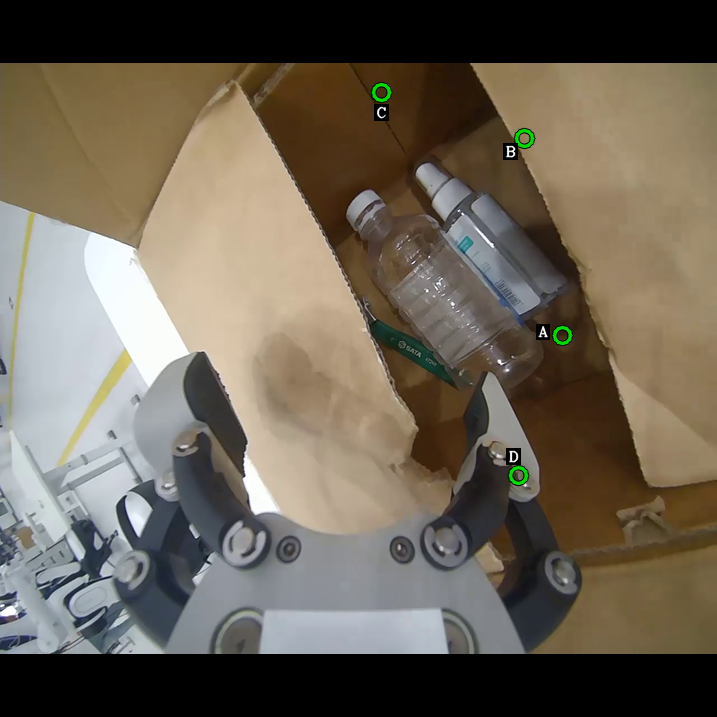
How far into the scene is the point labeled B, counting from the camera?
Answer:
approx. 101 mm
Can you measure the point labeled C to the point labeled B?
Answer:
approx. 92 mm
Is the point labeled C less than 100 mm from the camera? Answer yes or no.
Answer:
no
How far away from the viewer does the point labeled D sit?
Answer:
approx. 83 mm
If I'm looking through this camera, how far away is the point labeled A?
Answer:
approx. 208 mm
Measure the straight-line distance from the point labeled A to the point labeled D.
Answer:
approx. 181 mm
